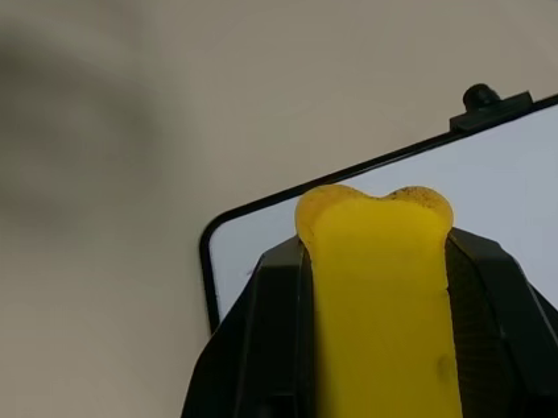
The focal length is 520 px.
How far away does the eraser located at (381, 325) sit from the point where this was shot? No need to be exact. Roughly 0.09m
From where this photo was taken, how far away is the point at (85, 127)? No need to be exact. Roughly 0.23m
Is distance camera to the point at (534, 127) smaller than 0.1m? No
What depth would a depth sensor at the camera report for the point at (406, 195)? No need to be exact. Roughly 0.11m
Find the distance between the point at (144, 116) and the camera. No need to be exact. Roughly 0.25m
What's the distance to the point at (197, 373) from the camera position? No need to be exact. Roughly 0.07m
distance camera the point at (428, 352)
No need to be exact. Roughly 0.08m
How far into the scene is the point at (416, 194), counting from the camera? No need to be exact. Roughly 0.11m
